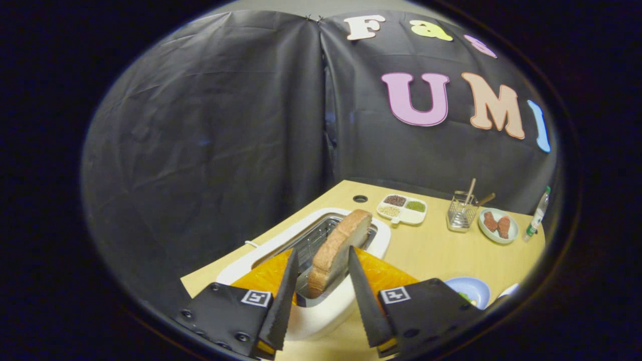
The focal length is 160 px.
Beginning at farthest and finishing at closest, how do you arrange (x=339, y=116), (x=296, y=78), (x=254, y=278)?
(x=339, y=116) > (x=296, y=78) > (x=254, y=278)

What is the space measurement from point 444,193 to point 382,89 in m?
0.662

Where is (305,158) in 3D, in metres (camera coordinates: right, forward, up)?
(-0.098, 0.784, 0.157)

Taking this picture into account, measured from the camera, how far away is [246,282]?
80 millimetres

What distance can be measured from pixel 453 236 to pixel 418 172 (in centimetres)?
44.9

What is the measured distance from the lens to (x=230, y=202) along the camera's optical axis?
0.550 metres

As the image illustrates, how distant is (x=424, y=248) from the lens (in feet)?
1.094

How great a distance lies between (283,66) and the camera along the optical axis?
1.784ft

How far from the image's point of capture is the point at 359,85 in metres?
0.703

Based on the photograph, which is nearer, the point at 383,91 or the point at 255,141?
the point at 255,141

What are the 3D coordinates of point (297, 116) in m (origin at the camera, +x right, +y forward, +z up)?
(-0.131, 0.696, 0.377)

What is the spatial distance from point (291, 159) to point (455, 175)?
78.5 centimetres

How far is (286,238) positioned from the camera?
20.4 cm

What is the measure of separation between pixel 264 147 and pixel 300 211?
32.6 cm

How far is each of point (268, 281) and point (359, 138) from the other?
0.859 meters

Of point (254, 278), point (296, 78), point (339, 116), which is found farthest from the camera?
point (339, 116)

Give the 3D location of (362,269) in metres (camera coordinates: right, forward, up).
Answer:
(0.027, 0.101, -0.068)

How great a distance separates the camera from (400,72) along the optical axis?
54.8 cm

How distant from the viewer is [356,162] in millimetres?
899

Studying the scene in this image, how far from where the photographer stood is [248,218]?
62.0cm

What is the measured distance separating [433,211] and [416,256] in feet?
0.820

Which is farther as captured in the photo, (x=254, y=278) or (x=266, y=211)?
(x=266, y=211)

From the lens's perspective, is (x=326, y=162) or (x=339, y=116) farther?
(x=326, y=162)
